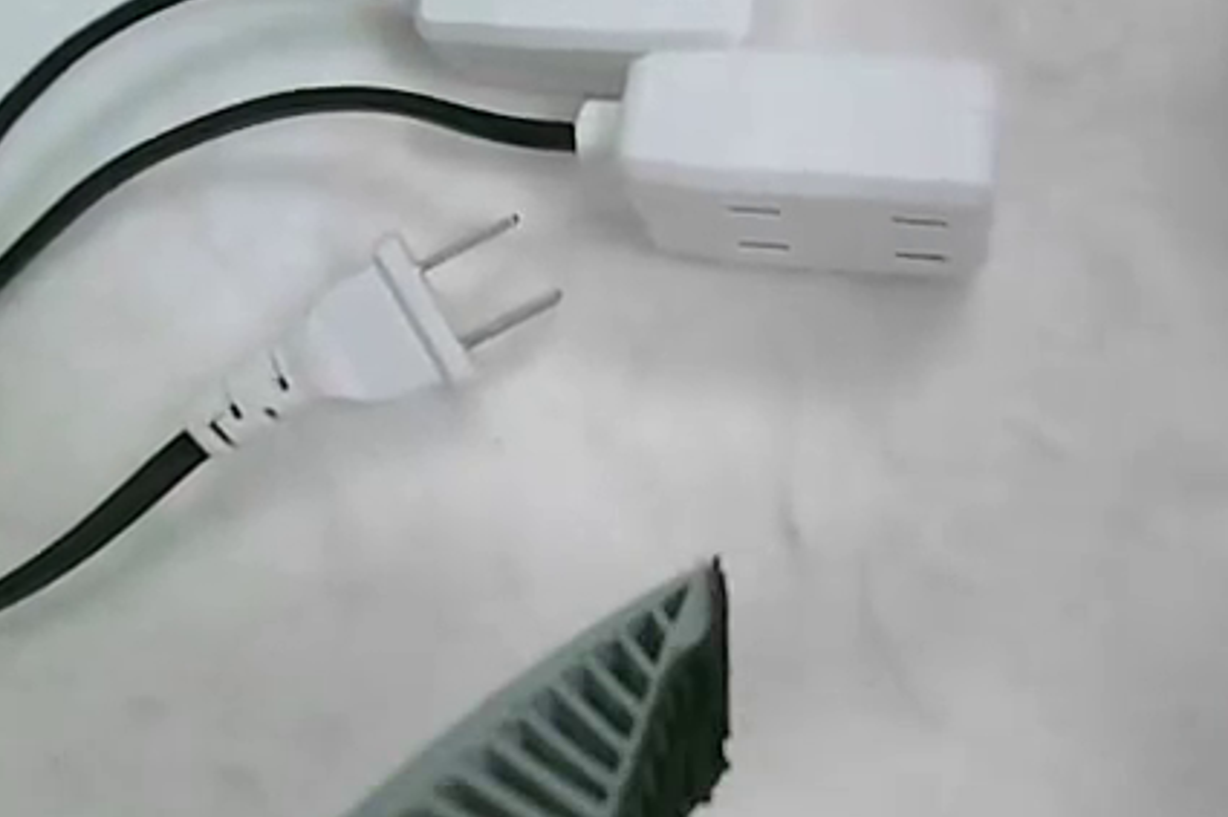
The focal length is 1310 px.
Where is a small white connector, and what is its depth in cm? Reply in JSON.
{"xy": [377, 342], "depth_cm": 17.1}
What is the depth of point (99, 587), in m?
0.18
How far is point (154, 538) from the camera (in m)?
0.18
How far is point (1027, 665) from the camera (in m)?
0.17
